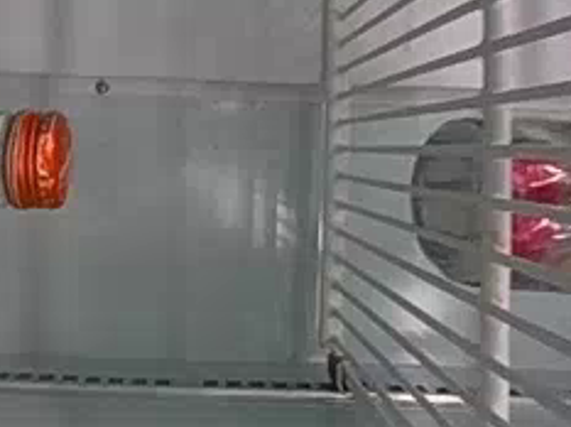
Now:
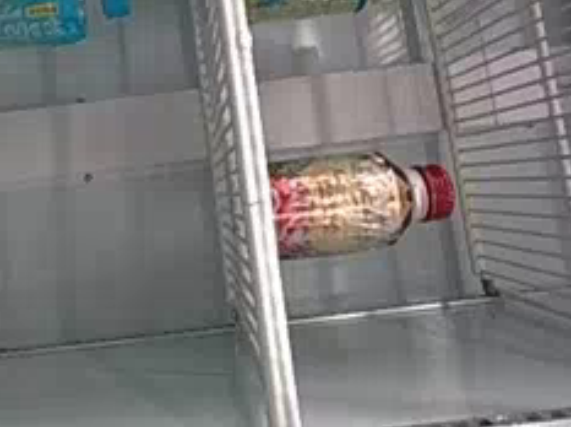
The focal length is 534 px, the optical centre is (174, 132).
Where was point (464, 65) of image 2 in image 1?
out of view
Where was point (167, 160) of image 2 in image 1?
[247, 76]
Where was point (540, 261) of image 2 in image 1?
out of view
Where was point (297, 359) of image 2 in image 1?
out of view
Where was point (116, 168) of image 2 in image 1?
[153, 75]
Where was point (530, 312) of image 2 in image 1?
out of view
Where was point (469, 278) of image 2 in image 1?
out of view
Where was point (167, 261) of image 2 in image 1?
[220, 252]
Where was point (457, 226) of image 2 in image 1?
out of view
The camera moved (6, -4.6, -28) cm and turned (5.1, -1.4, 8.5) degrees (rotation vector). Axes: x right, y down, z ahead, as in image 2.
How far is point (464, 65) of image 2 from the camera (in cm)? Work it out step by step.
Same point in image 1: out of view, so can't triangulate
Depth by eye ≈ 61.3 cm
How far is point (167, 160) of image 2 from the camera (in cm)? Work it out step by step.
Same point in image 1: (247, 76)
Lens distortion: small
Corrected for the turn = (247, 76) rotated by (-5.1, 1.4, -8.5) degrees = (254, 112)
Disparity in x = 254 − 167 = 87 px
Pixels from centre = 254 − 174 = 80 px
Depth = (focal length × move right − pixels from centre × move ahead) ÷ disparity = (534 × 6 − 80 × (-28)) ÷ 87 = (3204 − (-2240)) ÷ 87 = 5444 ÷ 87 = 62.6 cm
